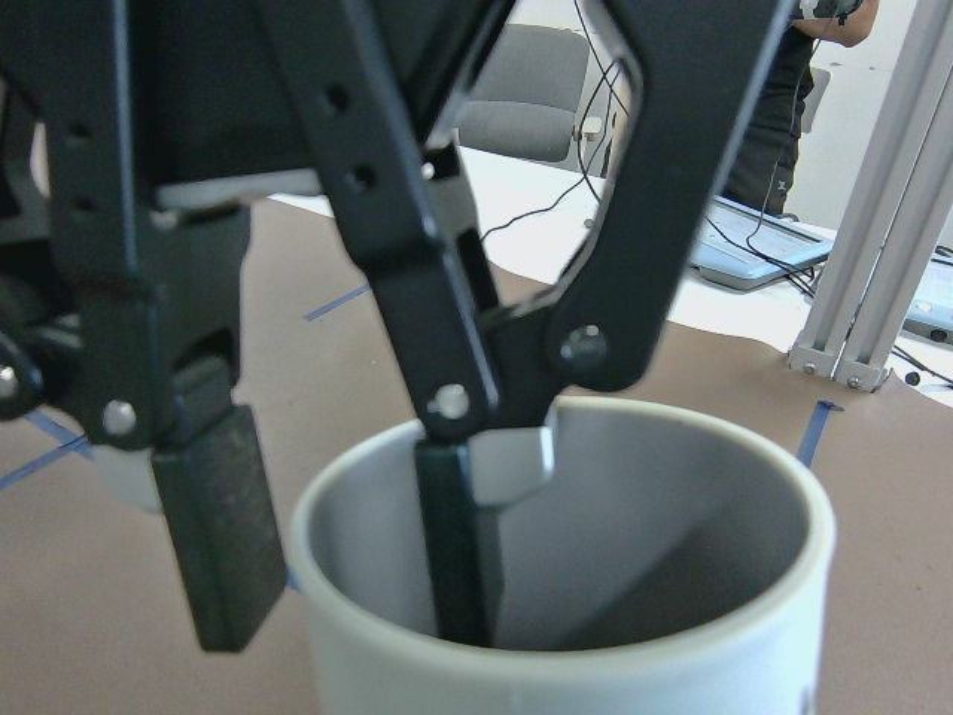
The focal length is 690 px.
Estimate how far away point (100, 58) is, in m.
0.09
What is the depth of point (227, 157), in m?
0.10
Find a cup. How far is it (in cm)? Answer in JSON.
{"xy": [666, 565], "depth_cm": 14.4}
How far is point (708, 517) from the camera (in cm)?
13.6
